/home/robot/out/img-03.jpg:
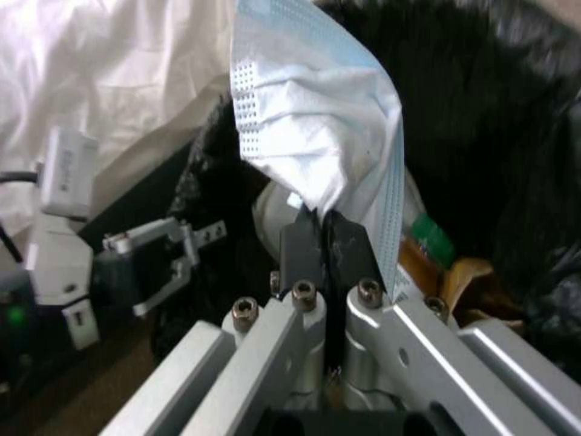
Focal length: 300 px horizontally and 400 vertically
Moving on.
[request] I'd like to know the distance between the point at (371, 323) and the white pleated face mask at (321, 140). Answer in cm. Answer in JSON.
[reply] {"estimate_cm": 6.8}
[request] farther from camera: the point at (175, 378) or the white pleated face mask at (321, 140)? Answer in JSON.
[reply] {"estimate": "white pleated face mask at (321, 140)"}
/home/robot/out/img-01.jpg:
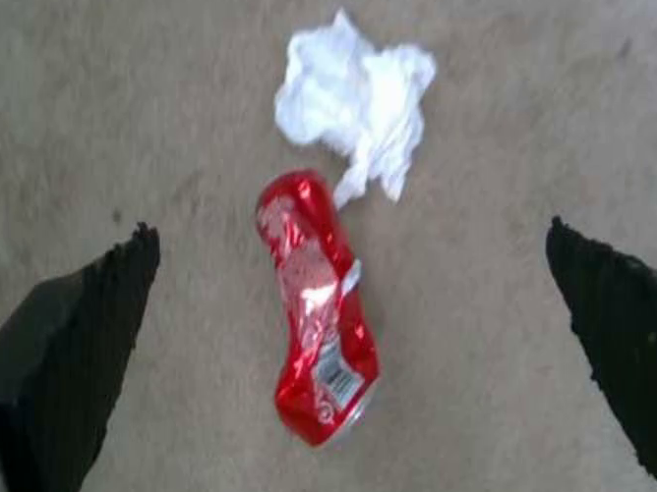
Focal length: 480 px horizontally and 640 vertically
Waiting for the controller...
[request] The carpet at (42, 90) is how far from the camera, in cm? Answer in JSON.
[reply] {"estimate_cm": 35.2}
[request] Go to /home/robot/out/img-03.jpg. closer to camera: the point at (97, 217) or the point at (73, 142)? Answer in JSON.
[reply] {"estimate": "point at (73, 142)"}
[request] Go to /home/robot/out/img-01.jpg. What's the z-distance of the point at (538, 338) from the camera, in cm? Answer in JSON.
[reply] {"estimate_cm": 33.7}
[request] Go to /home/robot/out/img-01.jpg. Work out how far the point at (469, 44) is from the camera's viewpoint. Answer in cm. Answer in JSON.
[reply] {"estimate_cm": 37.4}
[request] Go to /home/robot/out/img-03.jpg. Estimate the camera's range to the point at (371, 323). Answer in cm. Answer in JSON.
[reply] {"estimate_cm": 8.4}
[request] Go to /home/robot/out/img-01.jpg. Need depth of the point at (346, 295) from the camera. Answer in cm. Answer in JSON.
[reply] {"estimate_cm": 28.2}
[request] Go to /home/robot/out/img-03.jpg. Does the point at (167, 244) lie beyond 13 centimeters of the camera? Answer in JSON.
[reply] {"estimate": true}
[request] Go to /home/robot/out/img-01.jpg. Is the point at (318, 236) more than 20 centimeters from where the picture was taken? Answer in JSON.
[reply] {"estimate": true}
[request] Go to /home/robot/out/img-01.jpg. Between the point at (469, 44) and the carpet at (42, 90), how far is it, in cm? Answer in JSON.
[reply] {"estimate_cm": 32.4}
